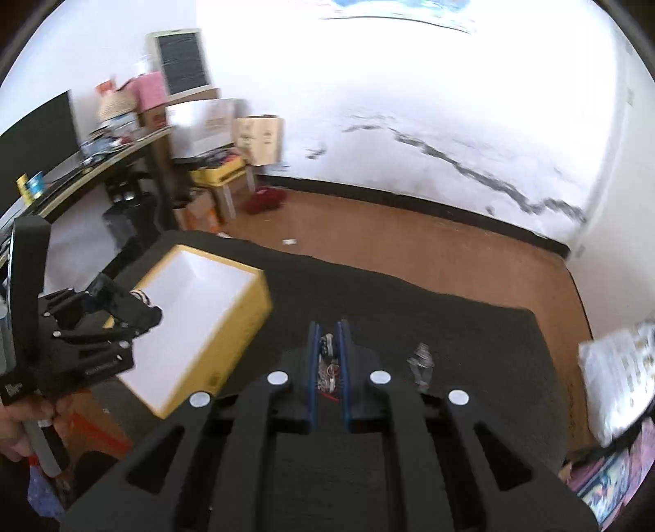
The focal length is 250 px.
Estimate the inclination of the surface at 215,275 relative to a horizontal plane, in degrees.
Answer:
88 deg
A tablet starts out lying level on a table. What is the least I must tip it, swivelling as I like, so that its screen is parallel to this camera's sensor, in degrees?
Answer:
46 deg
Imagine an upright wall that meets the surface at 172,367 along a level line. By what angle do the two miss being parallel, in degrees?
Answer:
89 deg
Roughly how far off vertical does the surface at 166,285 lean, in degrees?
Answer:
0 deg
